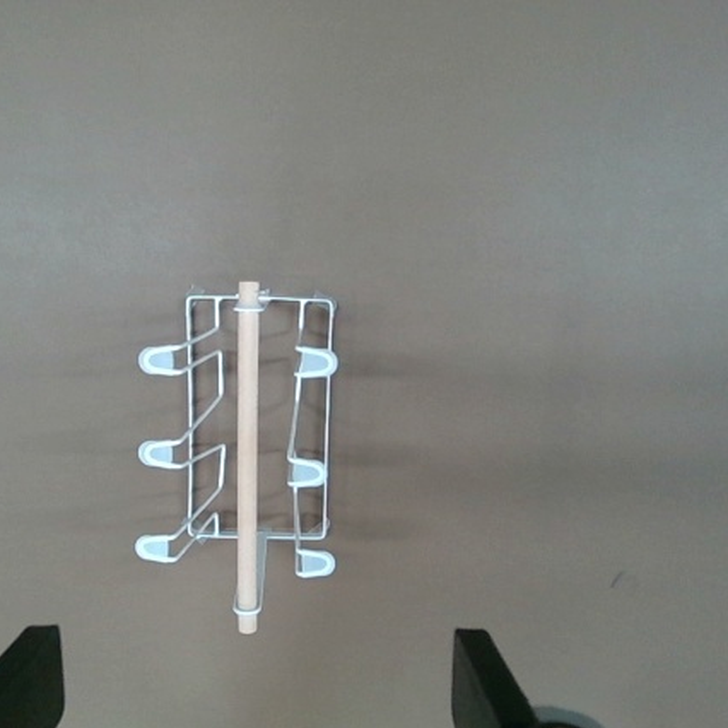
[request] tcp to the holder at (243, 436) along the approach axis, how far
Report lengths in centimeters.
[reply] Approximately 28.8 cm
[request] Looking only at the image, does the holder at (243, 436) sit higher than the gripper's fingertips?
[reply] Yes
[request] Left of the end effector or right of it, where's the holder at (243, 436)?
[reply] Left
